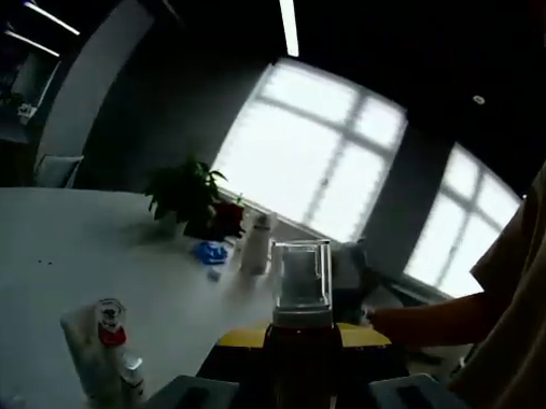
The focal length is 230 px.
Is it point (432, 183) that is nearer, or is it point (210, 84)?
point (432, 183)

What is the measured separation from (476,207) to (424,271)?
1.077 meters

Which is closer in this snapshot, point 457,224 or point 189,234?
point 189,234

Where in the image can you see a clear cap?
(301, 286)

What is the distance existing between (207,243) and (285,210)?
4.916ft

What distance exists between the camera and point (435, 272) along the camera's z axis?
80.31 inches

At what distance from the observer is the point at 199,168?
1010 millimetres

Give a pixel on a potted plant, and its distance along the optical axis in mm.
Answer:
(185, 195), 918 mm

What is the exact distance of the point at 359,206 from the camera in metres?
2.231

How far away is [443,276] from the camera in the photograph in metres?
2.024

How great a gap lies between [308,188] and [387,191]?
2.683 feet

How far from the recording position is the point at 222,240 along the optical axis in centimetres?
122.9

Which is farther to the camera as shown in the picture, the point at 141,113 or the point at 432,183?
the point at 141,113

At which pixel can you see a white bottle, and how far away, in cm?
[255,245], 88.9 cm

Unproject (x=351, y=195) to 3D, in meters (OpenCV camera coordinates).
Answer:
(0.801, -0.103, 2.244)

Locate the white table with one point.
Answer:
(35, 254)

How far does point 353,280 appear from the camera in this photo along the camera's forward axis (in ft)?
0.665

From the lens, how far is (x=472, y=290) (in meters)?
1.951

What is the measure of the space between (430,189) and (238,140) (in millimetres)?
2149

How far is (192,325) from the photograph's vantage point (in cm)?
46.9

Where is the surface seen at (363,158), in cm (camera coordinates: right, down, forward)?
(93.0, -49.4, 222.0)
